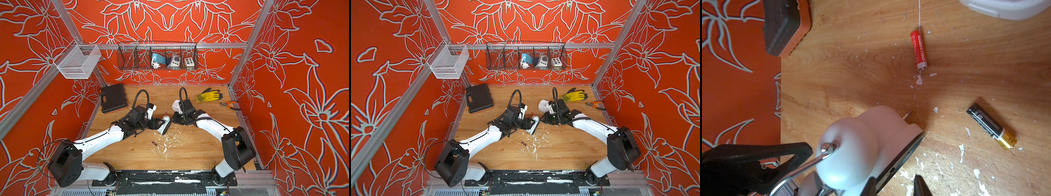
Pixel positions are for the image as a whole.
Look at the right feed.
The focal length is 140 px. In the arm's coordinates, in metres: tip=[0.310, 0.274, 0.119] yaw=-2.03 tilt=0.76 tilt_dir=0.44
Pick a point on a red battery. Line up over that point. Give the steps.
Red battery: at (919, 50)
Where the gripper would land: (945, 145)
Offset right in the image ≈ -0.032 m
Offset up in the image ≈ 0.114 m
Image right, in the arm's axes = (cos(yaw), sin(yaw)) = (cos(-2.03), sin(-2.03)) = (-0.443, -0.896)
Image up, in the arm's axes = (-sin(yaw), cos(yaw)) = (0.896, -0.443)
Move = offset right × image right + offset up × image up = -0.032 × (-0.443, -0.896) + 0.114 × (0.896, -0.443) = (0.116, -0.022) m
Goal = tip + move = (0.310, 0.274) + (0.116, -0.022) = (0.426, 0.252) m
Length of the move = √(0.116² + (-0.022)²) = 0.118 m
Already lined up (within 0.02 m)? 0.118 ≥ 0.02, so no
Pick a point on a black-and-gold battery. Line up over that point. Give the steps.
Black-and-gold battery: at (991, 125)
Where the gripper would land: (945, 145)
Offset right in the image ≈ 0.048 m
Offset up in the image ≈ 0.030 m
Image right, in the arm's axes = (cos(yaw), sin(yaw)) = (cos(-2.03), sin(-2.03)) = (-0.443, -0.896)
Image up, in the arm's axes = (-sin(yaw), cos(yaw)) = (0.896, -0.443)
Move = offset right × image right + offset up × image up = 0.048 × (-0.443, -0.896) + 0.030 × (0.896, -0.443) = (0.006, -0.056) m
Goal = tip + move = (0.310, 0.274) + (0.006, -0.056) = (0.316, 0.218) m
Length of the move = √(0.006² + (-0.056)²) = 0.056 m
Already lined up (within 0.02 m)? 0.056 ≥ 0.02, so no
